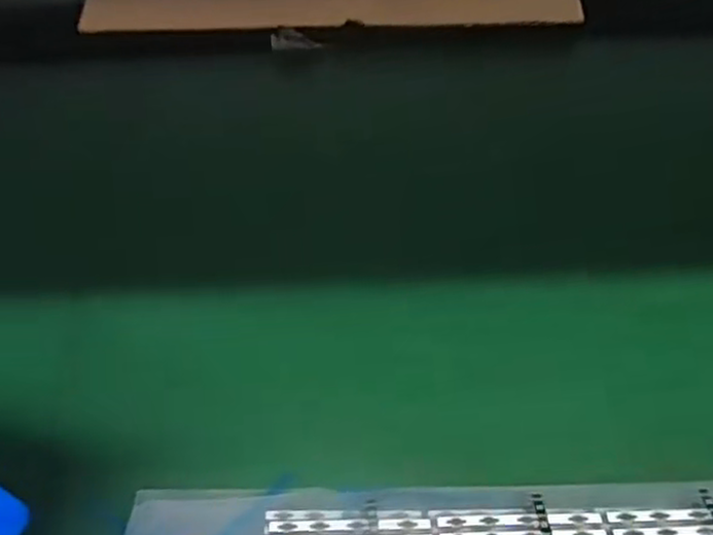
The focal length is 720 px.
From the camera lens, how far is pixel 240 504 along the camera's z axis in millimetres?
291

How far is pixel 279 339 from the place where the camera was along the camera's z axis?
0.382 m

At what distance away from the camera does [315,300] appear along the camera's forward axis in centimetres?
39.3

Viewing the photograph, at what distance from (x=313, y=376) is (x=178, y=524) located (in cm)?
12.3

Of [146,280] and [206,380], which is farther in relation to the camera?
[146,280]

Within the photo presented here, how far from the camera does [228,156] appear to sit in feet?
1.862

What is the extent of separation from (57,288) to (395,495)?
1.006 ft

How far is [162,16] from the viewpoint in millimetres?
429

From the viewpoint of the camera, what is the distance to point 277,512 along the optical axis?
285 mm

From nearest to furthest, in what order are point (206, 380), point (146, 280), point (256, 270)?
point (206, 380), point (146, 280), point (256, 270)

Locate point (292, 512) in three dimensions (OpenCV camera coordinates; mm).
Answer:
(-26, 95, 284)

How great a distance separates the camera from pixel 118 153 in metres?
0.516

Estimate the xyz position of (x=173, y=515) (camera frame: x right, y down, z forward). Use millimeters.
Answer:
(-74, 99, 287)

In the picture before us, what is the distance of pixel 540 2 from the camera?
0.435m

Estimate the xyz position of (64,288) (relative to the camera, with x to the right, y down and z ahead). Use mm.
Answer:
(-205, 15, 491)

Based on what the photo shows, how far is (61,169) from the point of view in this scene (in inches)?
19.35

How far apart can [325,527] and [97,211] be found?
0.325m

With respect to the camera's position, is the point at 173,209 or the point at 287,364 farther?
the point at 173,209

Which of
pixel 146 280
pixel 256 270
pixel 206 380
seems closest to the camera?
pixel 206 380

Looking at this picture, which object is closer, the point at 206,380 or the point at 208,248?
the point at 206,380

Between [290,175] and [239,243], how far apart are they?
0.233ft

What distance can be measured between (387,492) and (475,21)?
0.279 m

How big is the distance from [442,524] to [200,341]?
0.150 metres
